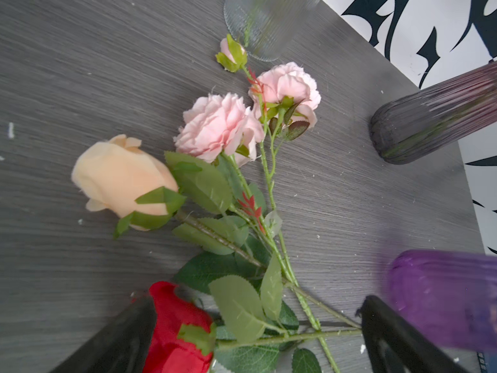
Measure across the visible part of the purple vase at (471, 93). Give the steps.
True size ≈ 7.2 cm
Edges: (462, 74), (487, 125)
Size in the image = √((487 - 462)² + (125 - 74)²) = 57 px
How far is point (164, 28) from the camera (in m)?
0.213
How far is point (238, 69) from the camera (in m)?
0.229
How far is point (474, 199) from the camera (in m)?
0.633
